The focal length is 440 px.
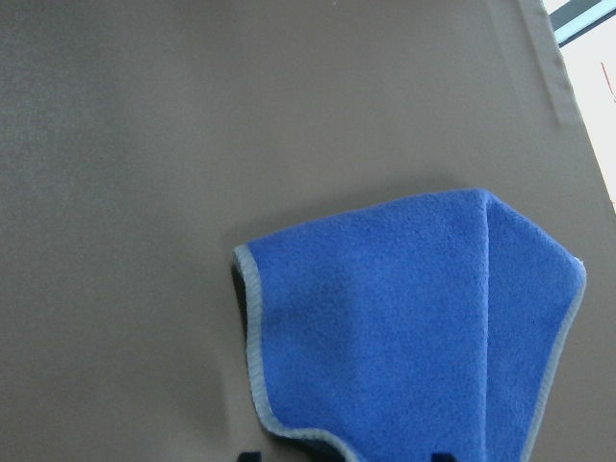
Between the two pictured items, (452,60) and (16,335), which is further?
(452,60)

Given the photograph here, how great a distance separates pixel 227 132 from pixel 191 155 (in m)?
0.02

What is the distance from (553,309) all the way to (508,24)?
197 millimetres

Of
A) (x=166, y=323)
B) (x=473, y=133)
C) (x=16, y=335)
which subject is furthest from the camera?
(x=473, y=133)

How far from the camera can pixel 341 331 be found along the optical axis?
193mm

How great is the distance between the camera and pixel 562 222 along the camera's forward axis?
29.1 centimetres

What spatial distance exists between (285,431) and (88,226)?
4.38 inches

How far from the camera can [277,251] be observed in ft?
0.58

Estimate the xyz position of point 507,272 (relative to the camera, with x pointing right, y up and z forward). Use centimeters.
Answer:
(11.1, -2.4, 24.9)

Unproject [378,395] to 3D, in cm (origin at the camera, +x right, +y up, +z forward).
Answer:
(3.1, -7.3, 19.6)

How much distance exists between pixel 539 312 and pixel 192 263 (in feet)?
0.65

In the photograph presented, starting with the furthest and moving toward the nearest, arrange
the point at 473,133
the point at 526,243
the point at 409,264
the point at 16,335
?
the point at 473,133, the point at 526,243, the point at 409,264, the point at 16,335

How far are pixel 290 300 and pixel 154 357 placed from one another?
5.6 cm

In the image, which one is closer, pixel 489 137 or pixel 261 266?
pixel 261 266

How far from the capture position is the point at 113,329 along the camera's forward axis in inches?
6.48

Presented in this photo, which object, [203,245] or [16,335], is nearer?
[16,335]

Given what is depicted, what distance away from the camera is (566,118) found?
31.7cm

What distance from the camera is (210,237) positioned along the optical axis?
0.19 metres

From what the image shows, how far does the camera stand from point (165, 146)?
0.614ft

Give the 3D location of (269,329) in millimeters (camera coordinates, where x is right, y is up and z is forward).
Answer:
(-16, -40, 180)

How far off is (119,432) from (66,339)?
3.8 centimetres

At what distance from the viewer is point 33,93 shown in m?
0.17

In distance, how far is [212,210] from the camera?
0.626 ft
